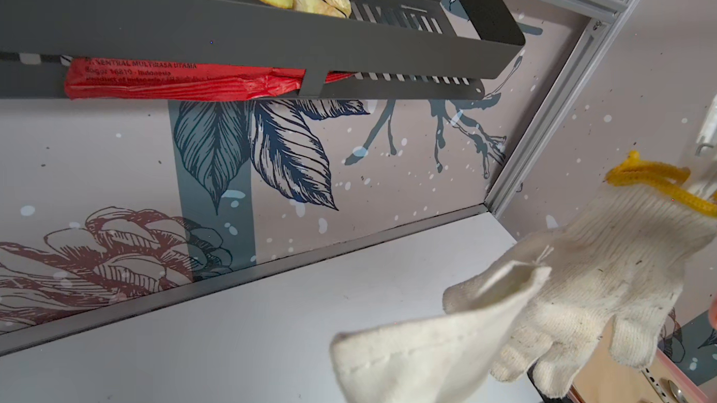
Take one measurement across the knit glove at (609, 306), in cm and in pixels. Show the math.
Real size ≈ 8.8 cm
Endpoints: (557, 228), (648, 364)
Apparent size = √((648 - 557)² + (364 - 228)²) = 164 px
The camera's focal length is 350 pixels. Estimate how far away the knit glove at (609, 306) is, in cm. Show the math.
Depth = focal length × real size / apparent size = 350 × 8.8 / 164 = 18.8 cm
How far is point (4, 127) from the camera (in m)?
0.290
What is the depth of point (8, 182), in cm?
31.3
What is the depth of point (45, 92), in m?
0.160
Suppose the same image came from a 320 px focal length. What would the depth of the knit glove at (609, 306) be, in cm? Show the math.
Depth = focal length × real size / apparent size = 320 × 8.8 / 164 = 17.2 cm
